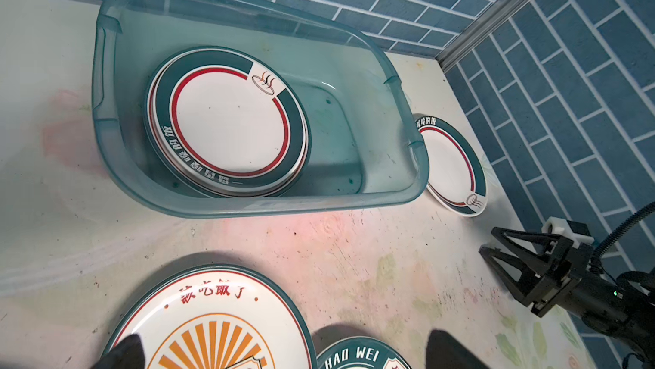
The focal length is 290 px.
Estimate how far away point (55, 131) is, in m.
0.282
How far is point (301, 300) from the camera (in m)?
0.319
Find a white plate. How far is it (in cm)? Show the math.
Position in the image: (219, 326)
Endpoints: (111, 338), (310, 338)
Span in the image = 310 - 111 = 199 px
Actual span ≈ 17.2 cm
Depth = focal length * actual span / span in the image = 290 * 17.2 / 199 = 25.1 cm
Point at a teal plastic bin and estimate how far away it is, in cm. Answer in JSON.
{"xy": [348, 93], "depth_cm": 48.6}
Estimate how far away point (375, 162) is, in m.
0.453
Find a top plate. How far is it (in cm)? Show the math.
Position in the image: (457, 186)
Endpoints: (445, 121), (461, 214)
Span in the image = sqrt((461 - 445)^2 + (214 - 121)^2) = 94 px
Actual span ≈ 18.1 cm
Depth = focal length * actual span / span in the image = 290 * 18.1 / 94 = 55.8 cm
